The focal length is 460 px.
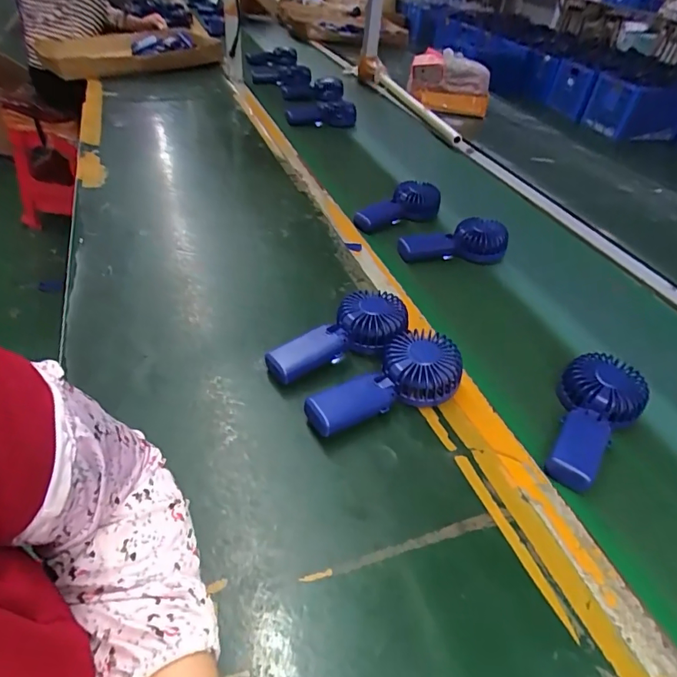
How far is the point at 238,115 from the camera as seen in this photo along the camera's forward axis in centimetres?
103.8

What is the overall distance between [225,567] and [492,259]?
59.5 cm

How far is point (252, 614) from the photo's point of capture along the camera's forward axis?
339 millimetres

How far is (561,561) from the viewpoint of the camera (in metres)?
0.392

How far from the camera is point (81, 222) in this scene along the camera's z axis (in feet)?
2.277

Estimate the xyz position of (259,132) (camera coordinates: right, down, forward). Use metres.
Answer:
(-0.171, -0.450, 1.004)

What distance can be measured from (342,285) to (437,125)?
706 millimetres

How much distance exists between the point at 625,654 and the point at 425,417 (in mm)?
246

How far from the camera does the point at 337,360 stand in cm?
53.8

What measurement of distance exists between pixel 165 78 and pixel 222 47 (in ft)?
0.545

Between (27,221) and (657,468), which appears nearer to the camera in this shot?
(657,468)

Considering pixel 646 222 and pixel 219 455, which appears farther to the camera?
pixel 646 222

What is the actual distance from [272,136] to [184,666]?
0.945 m

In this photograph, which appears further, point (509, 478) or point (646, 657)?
point (509, 478)

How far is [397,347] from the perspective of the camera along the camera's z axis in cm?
51.3

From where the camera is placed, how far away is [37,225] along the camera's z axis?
1.784 meters

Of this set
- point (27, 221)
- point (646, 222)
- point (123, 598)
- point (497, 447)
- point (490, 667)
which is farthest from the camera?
point (27, 221)

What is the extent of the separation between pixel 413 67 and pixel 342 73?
22.1cm

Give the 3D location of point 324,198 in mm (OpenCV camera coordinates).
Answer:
(-25, -256, 838)

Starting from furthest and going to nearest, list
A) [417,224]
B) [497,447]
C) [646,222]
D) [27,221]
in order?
[27,221]
[646,222]
[417,224]
[497,447]

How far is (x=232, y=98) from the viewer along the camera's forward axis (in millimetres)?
1105

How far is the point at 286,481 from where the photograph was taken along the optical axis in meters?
0.426

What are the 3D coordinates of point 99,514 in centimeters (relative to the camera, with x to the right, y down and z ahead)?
(-15.0, 11.0, 28.9)
